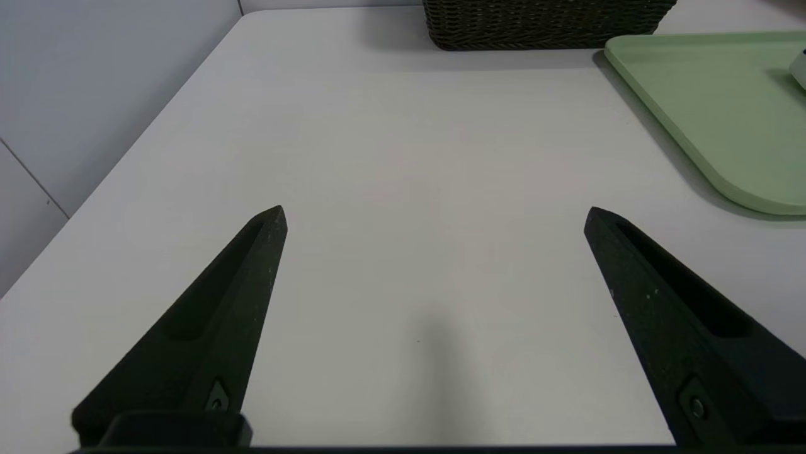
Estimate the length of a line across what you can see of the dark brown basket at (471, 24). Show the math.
Real size ≈ 23.6 cm
Edges: (427, 25), (657, 25)
Size in the image = 657 - 427 = 230 px
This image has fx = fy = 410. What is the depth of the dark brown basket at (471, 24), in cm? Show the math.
Distance from the camera = focal length × real size / size in the image = 410 × 23.6 / 230 = 42.1 cm
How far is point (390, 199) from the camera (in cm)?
26.7
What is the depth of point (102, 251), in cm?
24.1
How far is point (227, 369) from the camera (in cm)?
7.8
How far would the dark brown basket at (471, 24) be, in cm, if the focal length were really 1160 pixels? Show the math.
Distance from the camera = focal length × real size / size in the image = 1160 × 23.6 / 230 = 119.0 cm
